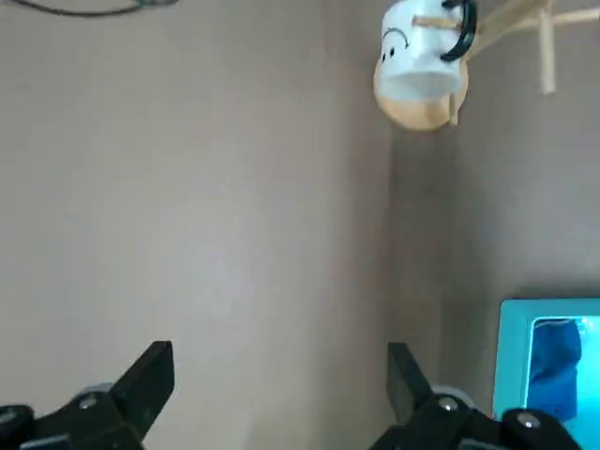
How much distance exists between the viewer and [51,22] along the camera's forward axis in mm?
564

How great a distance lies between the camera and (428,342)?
0.66m

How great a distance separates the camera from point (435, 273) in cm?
63.8

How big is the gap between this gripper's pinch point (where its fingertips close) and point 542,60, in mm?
288

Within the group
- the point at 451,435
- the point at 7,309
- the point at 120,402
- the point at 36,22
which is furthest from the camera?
the point at 7,309

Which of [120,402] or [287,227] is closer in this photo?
[120,402]

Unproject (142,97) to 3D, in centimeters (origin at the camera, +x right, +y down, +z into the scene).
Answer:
(-25.6, -21.4, 58.4)

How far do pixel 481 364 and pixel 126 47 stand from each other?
0.82 metres

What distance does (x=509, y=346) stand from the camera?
0.62 meters

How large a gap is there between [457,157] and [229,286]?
44.5cm

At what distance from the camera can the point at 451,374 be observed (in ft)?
2.20

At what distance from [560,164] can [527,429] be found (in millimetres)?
669

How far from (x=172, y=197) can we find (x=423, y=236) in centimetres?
43.3

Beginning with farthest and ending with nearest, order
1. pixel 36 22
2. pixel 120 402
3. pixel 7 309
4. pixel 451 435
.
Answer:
pixel 7 309
pixel 36 22
pixel 120 402
pixel 451 435

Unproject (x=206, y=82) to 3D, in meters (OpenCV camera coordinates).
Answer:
(-0.152, -0.238, 0.581)

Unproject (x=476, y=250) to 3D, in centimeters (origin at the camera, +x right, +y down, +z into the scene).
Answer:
(30.6, 3.6, 63.3)

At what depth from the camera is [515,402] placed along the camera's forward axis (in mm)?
602

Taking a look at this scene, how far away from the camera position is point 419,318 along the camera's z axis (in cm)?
65.1

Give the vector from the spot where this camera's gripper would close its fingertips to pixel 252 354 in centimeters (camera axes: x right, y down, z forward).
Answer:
(-8.0, 17.5, 50.1)

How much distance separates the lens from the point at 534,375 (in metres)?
0.62

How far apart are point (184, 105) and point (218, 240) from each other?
228mm

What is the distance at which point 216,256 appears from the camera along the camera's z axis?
24.67 inches

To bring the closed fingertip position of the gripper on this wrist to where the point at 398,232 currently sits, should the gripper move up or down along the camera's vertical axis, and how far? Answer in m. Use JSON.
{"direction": "up", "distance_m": 0.048}

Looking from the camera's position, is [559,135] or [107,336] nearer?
[559,135]

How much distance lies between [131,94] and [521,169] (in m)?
0.66

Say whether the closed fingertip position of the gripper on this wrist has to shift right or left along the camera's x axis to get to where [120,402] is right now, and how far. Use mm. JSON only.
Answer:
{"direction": "left", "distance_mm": 45}
